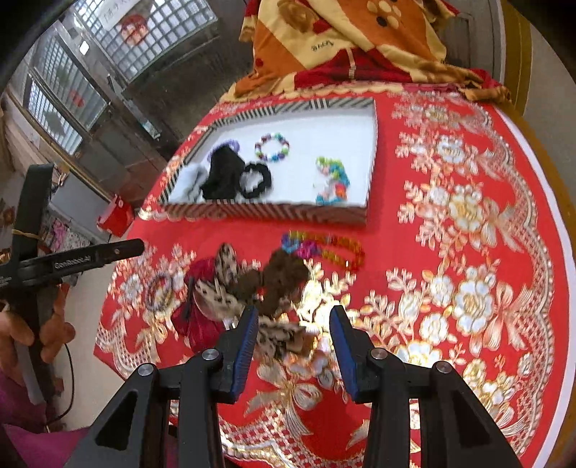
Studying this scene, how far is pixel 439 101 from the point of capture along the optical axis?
0.921 ft

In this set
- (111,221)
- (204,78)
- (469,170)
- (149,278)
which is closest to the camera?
(469,170)

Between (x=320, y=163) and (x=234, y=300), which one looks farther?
(x=320, y=163)

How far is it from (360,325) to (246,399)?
13.2 cm

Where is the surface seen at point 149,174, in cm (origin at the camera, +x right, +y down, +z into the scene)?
(-103.8, -59.6, 131.7)

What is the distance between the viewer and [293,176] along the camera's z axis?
28.3 cm

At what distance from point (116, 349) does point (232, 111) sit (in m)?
0.60

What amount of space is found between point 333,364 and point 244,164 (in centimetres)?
30.2

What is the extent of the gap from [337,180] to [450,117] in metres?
0.27

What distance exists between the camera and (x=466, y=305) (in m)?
0.15

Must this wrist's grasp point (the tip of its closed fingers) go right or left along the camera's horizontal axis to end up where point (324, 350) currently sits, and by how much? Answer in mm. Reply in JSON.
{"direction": "right", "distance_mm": 30}

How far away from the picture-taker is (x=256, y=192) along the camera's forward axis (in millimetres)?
275

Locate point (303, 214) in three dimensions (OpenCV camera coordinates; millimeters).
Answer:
(14, -43, 232)

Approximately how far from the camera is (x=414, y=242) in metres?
0.20

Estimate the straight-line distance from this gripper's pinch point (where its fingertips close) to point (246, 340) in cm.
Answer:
4.4

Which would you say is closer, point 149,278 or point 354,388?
point 354,388

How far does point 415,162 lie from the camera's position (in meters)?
0.24

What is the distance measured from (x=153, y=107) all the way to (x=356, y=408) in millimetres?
1383

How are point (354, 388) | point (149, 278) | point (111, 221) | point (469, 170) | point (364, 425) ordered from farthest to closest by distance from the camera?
point (111, 221) → point (149, 278) → point (469, 170) → point (364, 425) → point (354, 388)

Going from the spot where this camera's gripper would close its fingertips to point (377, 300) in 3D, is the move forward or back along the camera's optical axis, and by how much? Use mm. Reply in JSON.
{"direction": "forward", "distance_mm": 59}

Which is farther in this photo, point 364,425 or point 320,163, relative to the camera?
point 320,163

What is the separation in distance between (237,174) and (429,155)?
271 millimetres

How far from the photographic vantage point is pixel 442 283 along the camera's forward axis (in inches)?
6.74

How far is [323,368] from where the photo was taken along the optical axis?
6.95 inches

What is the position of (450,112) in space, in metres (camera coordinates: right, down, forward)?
(0.290, -0.259, 0.259)

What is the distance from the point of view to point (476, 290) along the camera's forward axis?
0.15 meters

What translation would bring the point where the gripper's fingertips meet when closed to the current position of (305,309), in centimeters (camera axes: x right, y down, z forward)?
(1.3, 1.5, 7.7)
